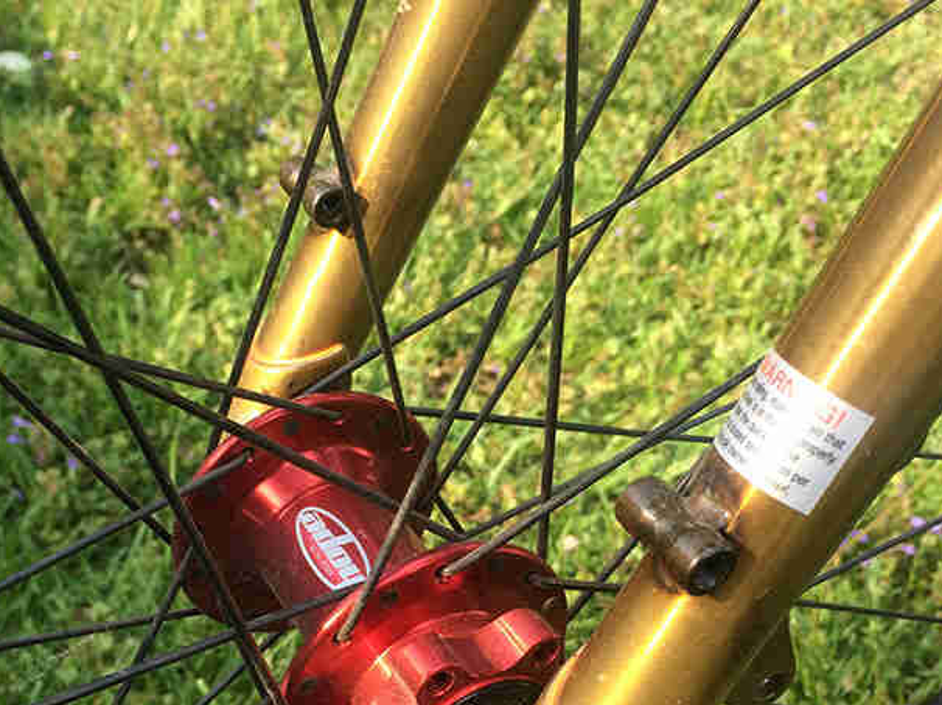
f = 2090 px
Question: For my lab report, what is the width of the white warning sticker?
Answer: Around 2.4 cm.

